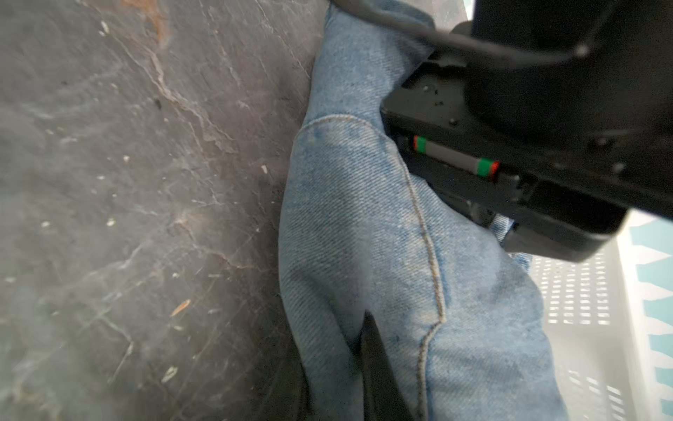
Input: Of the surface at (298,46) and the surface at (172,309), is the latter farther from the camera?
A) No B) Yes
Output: A
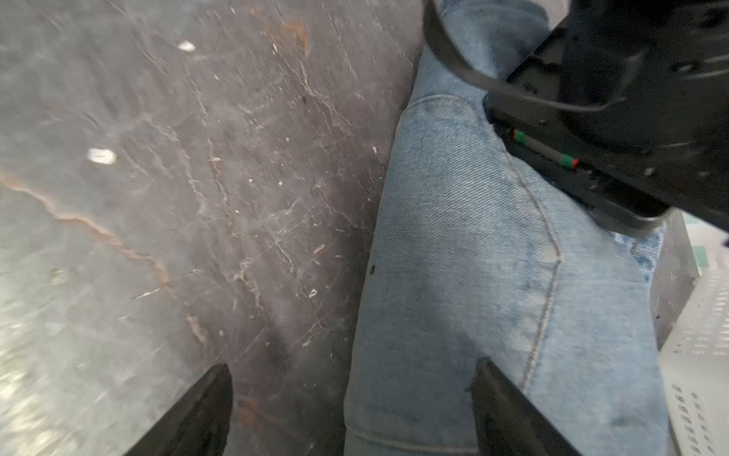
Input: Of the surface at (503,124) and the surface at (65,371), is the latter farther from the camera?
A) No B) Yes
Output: A
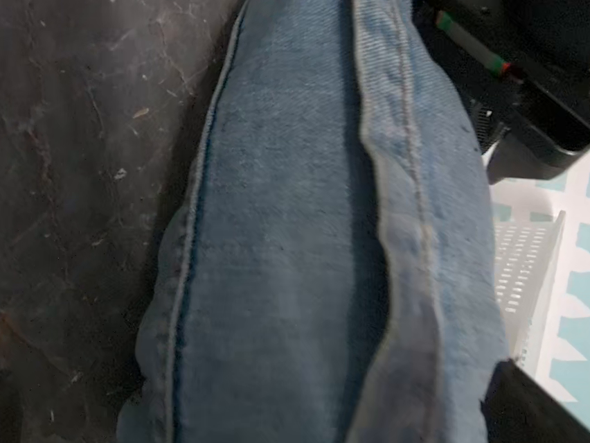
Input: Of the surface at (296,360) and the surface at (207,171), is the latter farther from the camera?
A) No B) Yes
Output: B
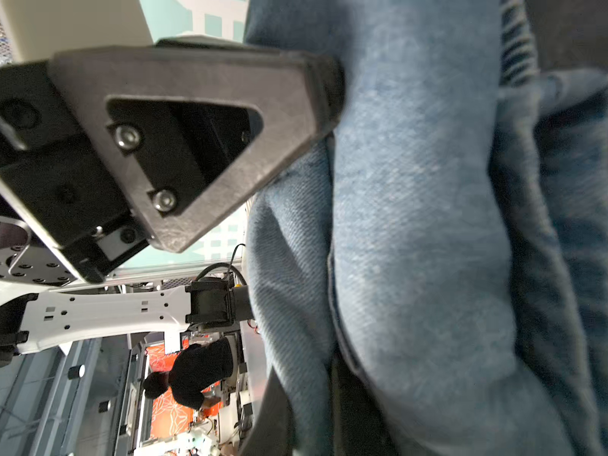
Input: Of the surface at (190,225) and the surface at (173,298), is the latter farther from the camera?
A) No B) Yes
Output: B
